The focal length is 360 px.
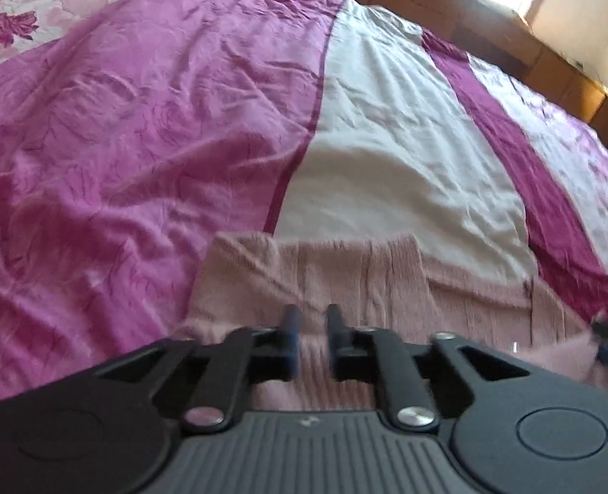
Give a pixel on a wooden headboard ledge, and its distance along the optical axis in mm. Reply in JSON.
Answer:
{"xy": [474, 18], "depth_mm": 1671}

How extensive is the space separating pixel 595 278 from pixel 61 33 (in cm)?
80.2

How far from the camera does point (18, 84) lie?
0.259 m

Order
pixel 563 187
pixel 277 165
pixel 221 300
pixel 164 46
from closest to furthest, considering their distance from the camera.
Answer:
pixel 221 300
pixel 277 165
pixel 164 46
pixel 563 187

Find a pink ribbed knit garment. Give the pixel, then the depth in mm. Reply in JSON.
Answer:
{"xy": [353, 275], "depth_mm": 256}

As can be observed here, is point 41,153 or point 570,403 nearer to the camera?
point 570,403

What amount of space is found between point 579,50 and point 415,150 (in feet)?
9.441

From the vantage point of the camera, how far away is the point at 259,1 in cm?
71.3

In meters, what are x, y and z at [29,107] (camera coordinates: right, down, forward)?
(-0.261, -0.127, 0.248)

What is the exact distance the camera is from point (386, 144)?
0.377 m

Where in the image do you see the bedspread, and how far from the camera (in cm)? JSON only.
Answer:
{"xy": [110, 144], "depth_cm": 23.6}

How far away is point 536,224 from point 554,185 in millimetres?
217

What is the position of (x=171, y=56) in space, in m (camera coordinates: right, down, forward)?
(-0.166, -0.233, 0.380)

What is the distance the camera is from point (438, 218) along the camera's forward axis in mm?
329

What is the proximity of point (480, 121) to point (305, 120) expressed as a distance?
0.393 m

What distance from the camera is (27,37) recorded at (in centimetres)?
30.7

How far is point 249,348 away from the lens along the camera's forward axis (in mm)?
92

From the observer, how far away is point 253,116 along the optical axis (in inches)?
12.54

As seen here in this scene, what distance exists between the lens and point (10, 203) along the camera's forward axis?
0.587ft

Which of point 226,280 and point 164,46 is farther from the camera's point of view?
point 164,46
